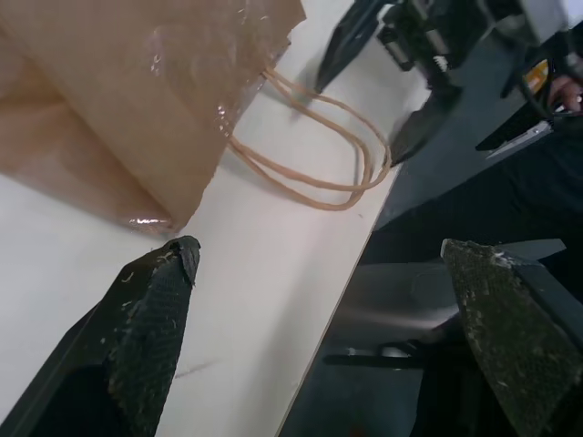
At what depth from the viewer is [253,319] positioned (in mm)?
157

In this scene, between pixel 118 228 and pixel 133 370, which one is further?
pixel 118 228

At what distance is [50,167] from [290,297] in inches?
4.57

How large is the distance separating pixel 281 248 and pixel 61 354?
12.7cm

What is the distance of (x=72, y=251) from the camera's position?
0.456 ft

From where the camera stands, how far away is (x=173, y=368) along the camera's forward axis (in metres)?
0.08

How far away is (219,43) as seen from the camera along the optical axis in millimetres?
166

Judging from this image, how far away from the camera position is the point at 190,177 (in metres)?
0.15

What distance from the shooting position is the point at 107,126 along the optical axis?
11.8 cm

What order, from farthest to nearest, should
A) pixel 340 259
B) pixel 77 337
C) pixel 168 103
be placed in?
pixel 340 259, pixel 168 103, pixel 77 337

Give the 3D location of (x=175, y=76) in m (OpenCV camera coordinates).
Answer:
(-0.046, -0.056, 0.141)

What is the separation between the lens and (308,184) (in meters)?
0.21

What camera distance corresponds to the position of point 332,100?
0.25 meters

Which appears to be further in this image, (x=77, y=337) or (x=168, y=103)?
(x=168, y=103)

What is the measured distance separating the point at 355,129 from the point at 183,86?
133 mm

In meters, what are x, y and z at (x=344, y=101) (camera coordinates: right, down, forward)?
(0.037, -0.083, 0.252)

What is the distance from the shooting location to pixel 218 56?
0.17 metres

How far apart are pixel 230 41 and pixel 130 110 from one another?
76 millimetres

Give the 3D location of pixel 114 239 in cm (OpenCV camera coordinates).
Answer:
(-7.3, 0.8, 14.6)

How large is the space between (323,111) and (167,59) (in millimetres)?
127

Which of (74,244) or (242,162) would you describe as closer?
(74,244)

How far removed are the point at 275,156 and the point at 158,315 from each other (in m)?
0.15

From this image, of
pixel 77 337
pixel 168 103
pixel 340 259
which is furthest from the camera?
pixel 340 259
